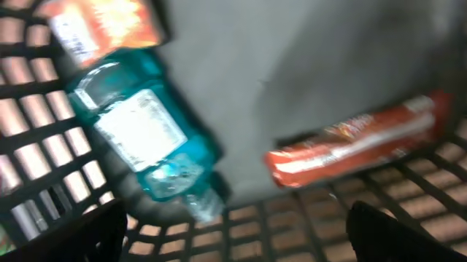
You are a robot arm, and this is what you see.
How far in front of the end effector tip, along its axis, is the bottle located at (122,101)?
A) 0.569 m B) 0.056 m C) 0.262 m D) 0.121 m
D)
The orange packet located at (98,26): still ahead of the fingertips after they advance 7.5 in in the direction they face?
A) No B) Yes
A)
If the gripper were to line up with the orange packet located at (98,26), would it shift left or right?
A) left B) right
A)
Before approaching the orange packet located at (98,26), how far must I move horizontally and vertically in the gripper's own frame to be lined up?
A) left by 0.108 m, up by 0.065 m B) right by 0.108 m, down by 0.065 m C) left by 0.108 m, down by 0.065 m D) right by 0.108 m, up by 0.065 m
A)
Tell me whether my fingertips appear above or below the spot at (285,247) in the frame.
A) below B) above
B)
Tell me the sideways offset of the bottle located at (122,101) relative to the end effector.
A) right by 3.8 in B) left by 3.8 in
B)
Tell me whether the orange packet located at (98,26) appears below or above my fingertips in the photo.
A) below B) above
B)
